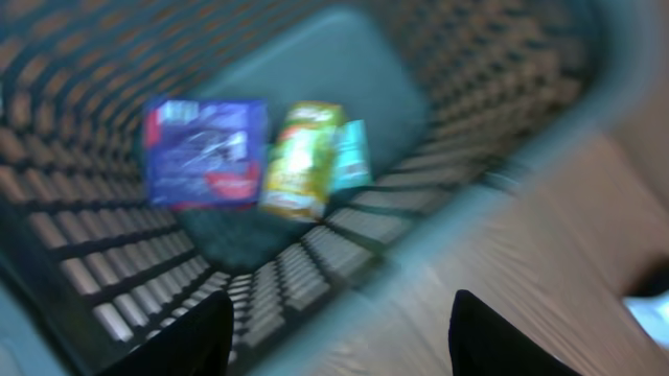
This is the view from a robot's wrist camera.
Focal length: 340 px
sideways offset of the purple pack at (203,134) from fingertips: 5.7 inches left.
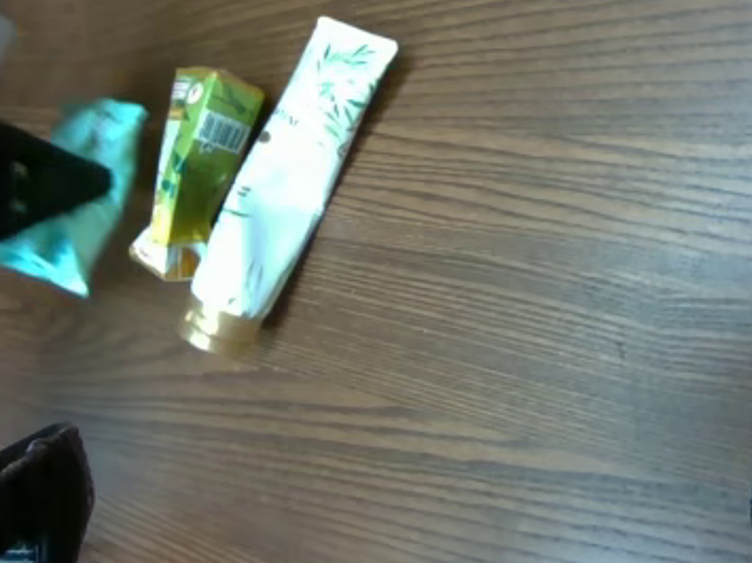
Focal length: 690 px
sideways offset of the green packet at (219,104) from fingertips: 4.9 inches left.
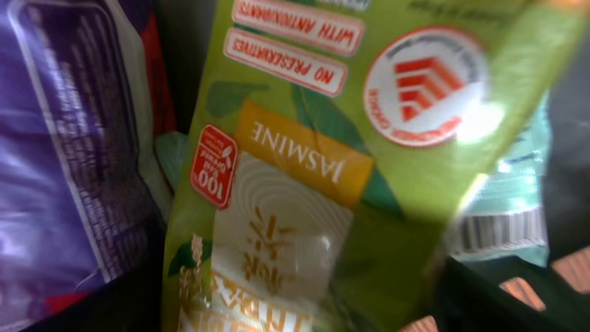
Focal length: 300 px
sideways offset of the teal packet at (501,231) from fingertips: 2.6 inches right.
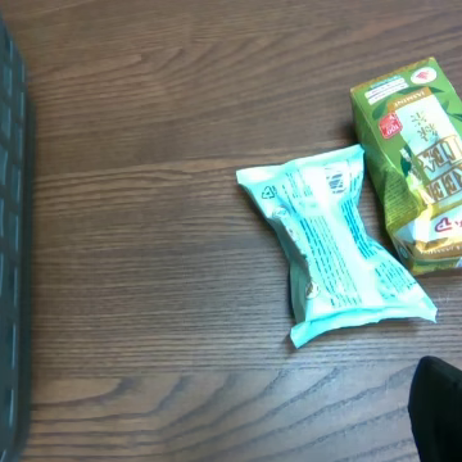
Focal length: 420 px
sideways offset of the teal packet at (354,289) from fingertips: 3.9 inches right.
